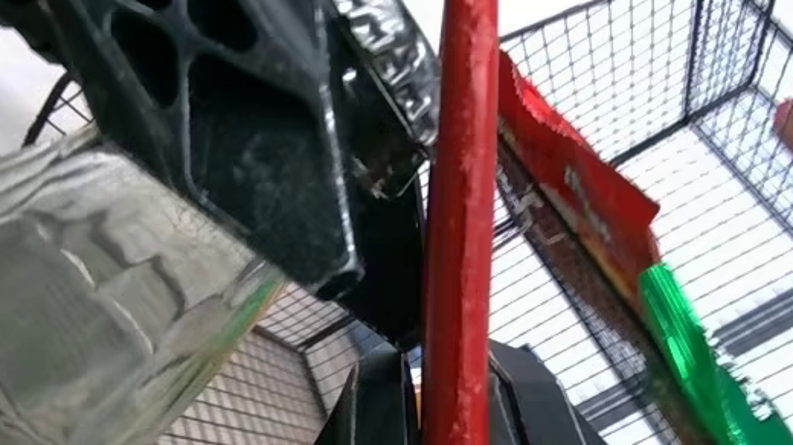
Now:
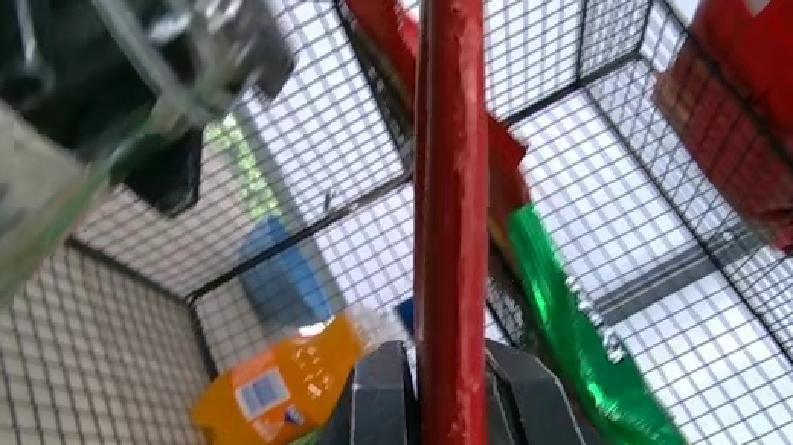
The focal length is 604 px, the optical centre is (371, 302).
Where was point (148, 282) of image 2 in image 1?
[265, 334]
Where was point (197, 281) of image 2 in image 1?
[309, 331]
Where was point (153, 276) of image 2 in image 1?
[269, 327]
